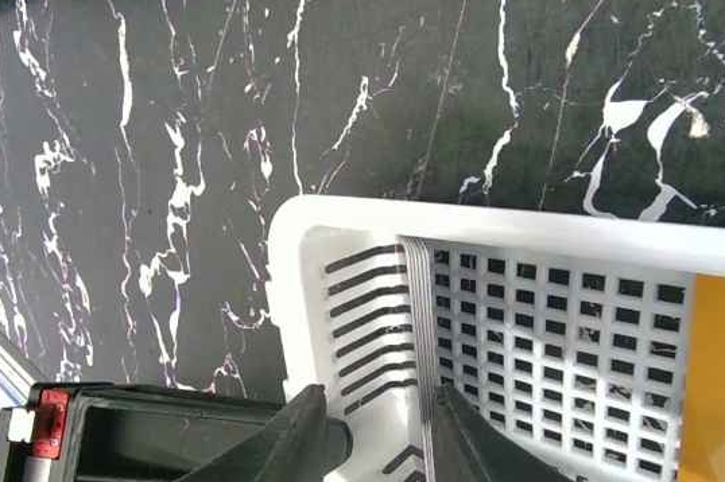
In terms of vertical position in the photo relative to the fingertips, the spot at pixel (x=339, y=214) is further up.
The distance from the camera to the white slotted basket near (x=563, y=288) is 15 centimeters.
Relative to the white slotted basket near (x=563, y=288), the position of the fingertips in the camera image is lower.
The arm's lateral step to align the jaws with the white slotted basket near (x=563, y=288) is 5 centimeters right.
